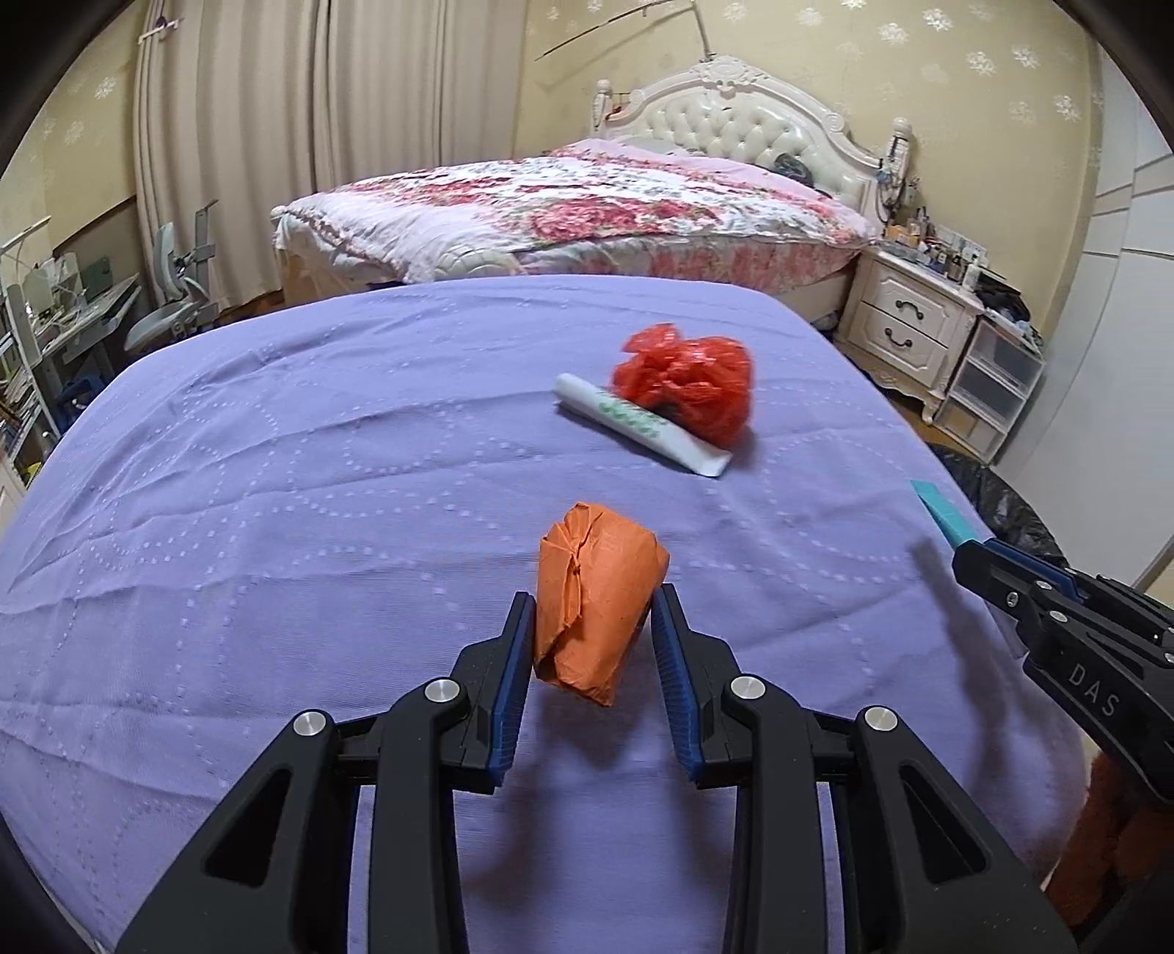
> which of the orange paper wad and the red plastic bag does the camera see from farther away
red plastic bag
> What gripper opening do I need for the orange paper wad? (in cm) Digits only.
2.9
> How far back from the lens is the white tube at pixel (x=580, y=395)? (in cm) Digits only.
22.3
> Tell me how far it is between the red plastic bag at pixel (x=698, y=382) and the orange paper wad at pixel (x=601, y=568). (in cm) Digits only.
12.4
